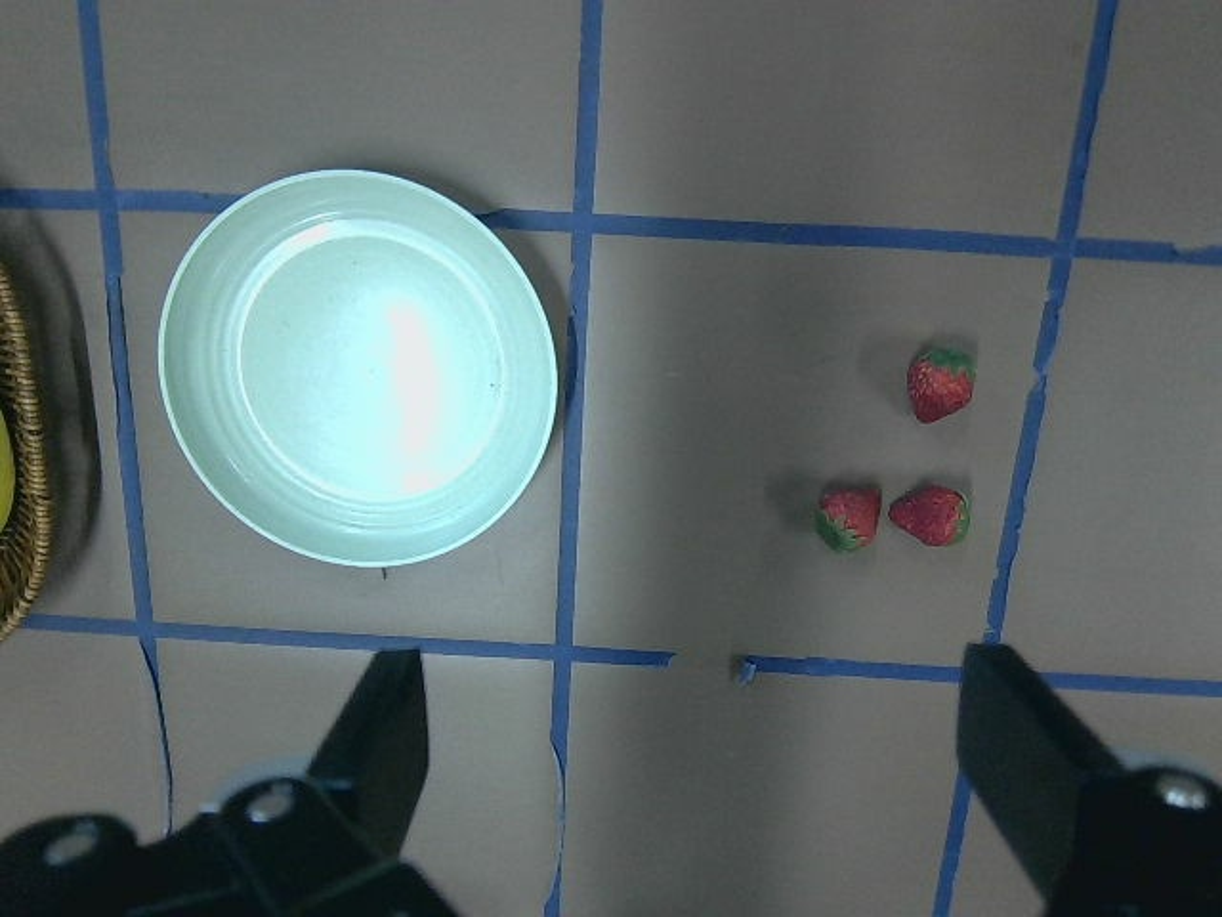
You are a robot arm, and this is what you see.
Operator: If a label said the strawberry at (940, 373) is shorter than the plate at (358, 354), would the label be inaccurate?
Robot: no
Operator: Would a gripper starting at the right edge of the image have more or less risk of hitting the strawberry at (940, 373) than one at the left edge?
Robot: more
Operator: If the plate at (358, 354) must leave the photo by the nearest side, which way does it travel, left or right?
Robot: left
